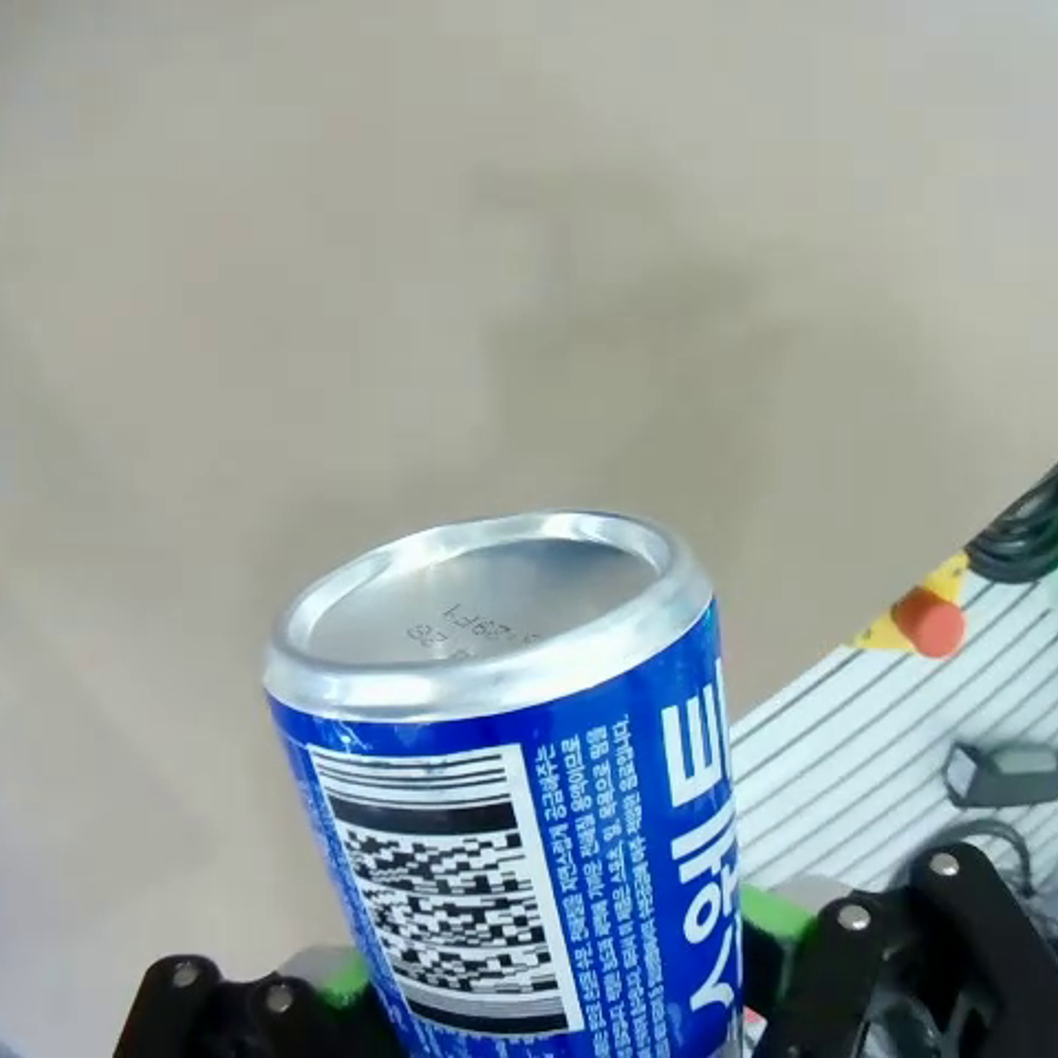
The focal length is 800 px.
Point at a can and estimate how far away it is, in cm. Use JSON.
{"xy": [512, 772], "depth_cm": 7.6}
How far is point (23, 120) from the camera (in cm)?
29.7
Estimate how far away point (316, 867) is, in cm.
43.6
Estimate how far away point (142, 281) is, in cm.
33.0
